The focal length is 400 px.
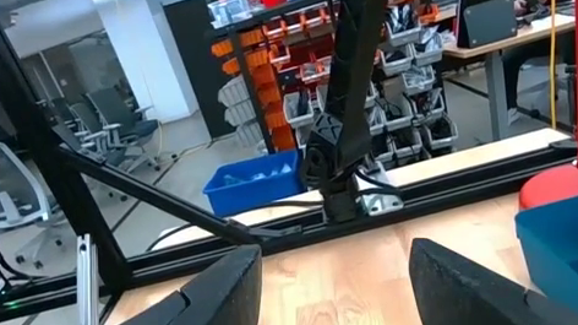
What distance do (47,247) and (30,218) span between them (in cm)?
29.4

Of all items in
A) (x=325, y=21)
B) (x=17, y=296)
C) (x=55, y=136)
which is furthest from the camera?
(x=325, y=21)

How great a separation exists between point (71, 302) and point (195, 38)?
425.6 cm

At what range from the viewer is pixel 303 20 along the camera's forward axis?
7.037ft

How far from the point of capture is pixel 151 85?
189.68 inches

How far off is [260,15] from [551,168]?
1.979 meters

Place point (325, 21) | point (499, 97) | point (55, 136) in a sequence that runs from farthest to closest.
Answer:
1. point (499, 97)
2. point (325, 21)
3. point (55, 136)

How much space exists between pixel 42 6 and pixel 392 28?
4094 millimetres

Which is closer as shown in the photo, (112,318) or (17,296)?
(112,318)

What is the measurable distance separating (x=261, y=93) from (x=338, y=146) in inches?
83.19

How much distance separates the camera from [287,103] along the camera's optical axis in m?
2.351

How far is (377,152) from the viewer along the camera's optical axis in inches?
92.00

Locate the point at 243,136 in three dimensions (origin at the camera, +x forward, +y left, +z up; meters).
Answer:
(2.882, 0.334, 0.184)

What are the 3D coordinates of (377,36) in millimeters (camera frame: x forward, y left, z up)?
(433, -97, 137)

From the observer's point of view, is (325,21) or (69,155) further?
(325,21)

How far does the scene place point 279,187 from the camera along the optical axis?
7.529 feet

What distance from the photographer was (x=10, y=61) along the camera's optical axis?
495mm

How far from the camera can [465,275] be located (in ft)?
0.253

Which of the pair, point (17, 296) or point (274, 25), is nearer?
point (17, 296)

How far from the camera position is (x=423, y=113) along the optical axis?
2.236 meters

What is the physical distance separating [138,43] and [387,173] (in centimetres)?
463.5

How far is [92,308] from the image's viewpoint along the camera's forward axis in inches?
20.29

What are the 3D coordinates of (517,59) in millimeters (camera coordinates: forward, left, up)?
(2487, -1445, 649)
